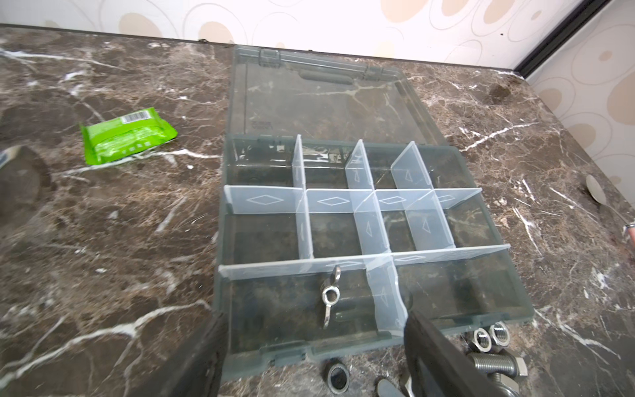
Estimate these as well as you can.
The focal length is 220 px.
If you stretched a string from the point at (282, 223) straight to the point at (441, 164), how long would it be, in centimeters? roughly 23.8 centimeters
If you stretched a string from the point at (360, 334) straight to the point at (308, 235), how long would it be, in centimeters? roughly 11.1 centimeters
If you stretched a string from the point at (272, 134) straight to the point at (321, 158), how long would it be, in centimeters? roughly 7.9 centimeters
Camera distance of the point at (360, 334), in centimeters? roughly 22.0 centimeters
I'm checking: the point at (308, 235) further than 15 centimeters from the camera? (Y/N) Y
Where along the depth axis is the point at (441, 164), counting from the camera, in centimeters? roughly 31.9 centimeters
